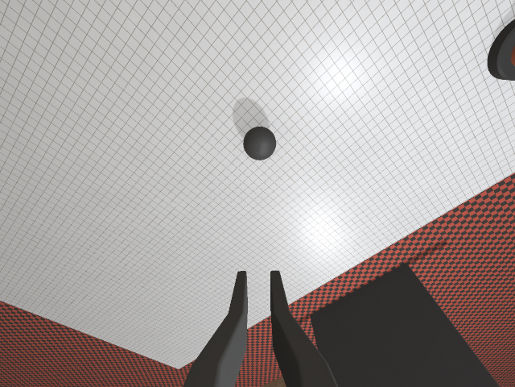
Does the surface at (157, 187) lie left or right of the jaws?
A: right
B: left
B
do i go right to grab the surface at (296, 207)?
A: Yes
B: No
A
Tell me the sideways distance I'd have to cover to line up with the ball.
0.004 metres right.
Homework: given the wrist camera view, must the robot's hand move up or down to point directly at the ball?
A: up
B: down
A
How much further along its pointing direction must the tool tip go to reach the level of the surface at (223, 141)?
A: 0.236 metres
B: 0.484 metres
C: 0.338 metres
D: 0.694 metres
C
Teleop check: in the wrist view, should I jog up or down to line up with the surface at (223, 141), and how far?
0.018 metres up.
Along the approach direction, how far is the ball past the fingertips?
A: 0.683 metres
B: 0.283 metres
C: 1.063 metres
D: 0.439 metres
B
